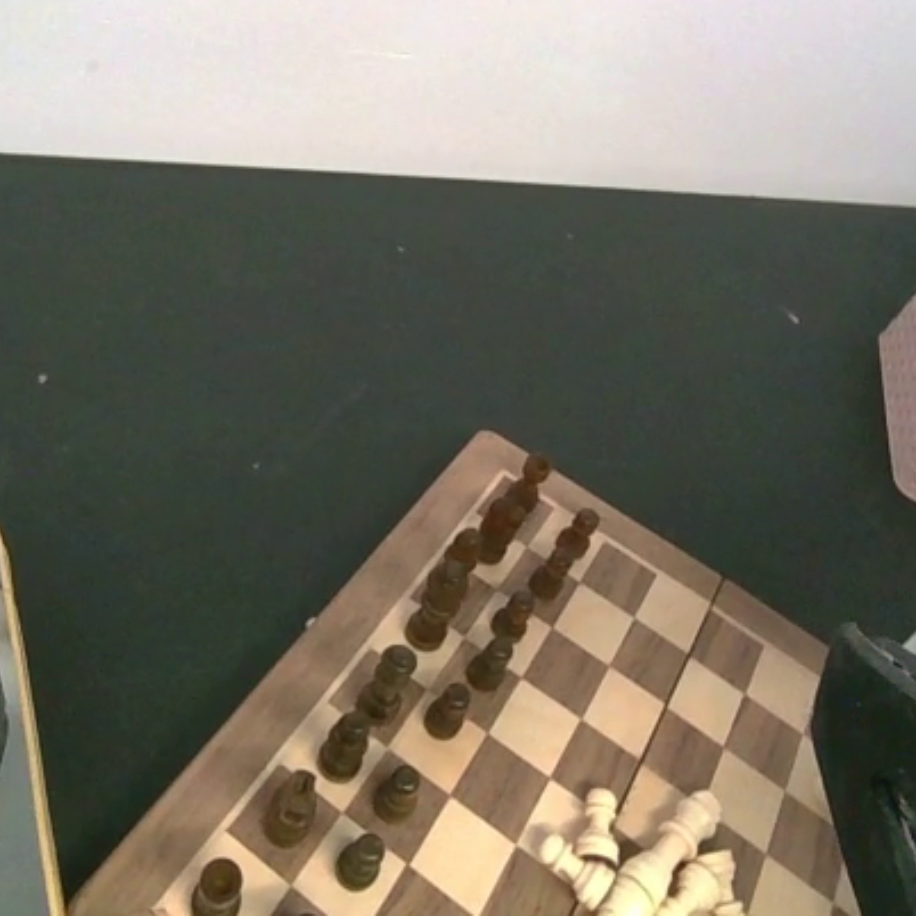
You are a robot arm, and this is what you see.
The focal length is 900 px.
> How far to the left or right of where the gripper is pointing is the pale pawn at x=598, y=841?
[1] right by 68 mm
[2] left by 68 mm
1
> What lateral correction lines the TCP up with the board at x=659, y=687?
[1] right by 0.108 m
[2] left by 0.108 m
1
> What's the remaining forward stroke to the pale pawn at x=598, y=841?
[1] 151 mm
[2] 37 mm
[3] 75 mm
1
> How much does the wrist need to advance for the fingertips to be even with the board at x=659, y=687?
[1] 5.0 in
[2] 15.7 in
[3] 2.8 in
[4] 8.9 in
4
